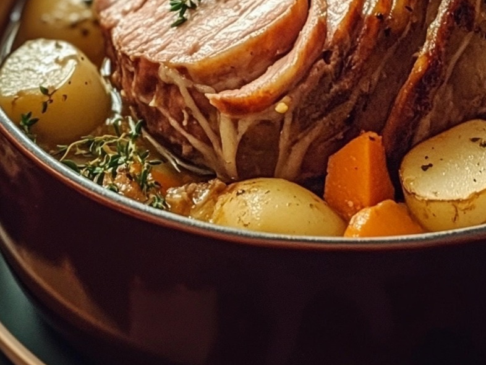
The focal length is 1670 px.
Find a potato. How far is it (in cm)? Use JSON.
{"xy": [276, 209], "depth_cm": 62.6}
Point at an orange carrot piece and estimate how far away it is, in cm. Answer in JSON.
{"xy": [358, 176], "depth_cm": 64.0}
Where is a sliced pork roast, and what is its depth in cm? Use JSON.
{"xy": [315, 32], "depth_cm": 64.3}
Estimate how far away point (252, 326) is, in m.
0.576
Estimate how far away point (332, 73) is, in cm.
64.1
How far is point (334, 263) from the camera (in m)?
0.556
